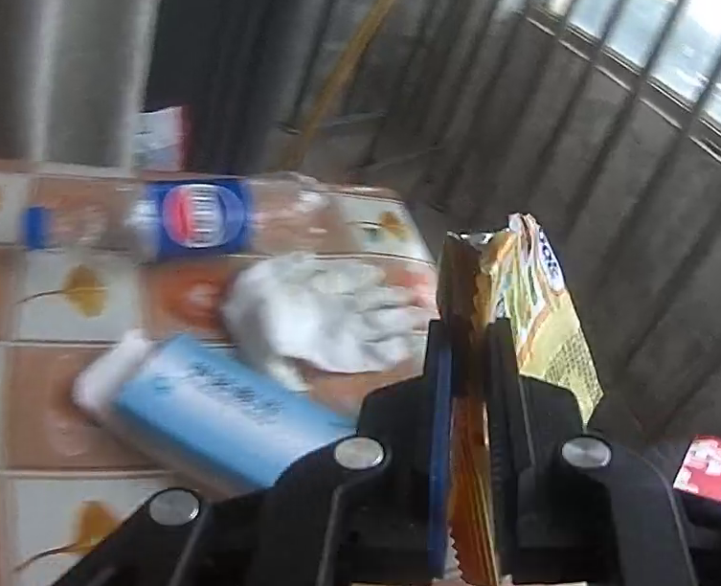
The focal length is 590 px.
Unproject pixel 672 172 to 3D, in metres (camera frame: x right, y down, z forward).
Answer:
(0.557, -0.205, 0.933)

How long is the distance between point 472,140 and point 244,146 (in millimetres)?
689

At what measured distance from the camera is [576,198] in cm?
117.6

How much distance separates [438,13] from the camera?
1.624 m

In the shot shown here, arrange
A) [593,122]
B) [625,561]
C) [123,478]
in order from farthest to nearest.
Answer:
1. [593,122]
2. [123,478]
3. [625,561]

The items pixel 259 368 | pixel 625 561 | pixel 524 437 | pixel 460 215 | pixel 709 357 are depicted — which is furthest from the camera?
pixel 460 215

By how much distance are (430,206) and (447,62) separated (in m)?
0.433

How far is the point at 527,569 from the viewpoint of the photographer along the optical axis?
0.072 metres

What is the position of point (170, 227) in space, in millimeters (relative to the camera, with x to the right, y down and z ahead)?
(-138, -43, 411)

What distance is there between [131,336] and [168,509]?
0.315 m

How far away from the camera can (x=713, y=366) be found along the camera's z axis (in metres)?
0.860

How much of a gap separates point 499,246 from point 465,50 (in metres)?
1.591

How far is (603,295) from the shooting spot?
1.110 metres

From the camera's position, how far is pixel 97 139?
88.9cm

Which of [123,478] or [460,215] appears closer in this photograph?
[123,478]

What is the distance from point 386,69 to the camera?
5.611ft

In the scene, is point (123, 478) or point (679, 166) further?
point (679, 166)

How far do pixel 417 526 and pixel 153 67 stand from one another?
0.998m

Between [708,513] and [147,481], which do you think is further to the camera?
[147,481]

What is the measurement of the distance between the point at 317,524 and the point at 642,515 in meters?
0.040

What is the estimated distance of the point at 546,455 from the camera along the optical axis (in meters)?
0.082

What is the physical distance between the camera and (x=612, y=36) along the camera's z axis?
3.437 feet

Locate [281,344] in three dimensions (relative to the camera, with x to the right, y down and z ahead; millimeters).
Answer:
(-52, 34, 386)
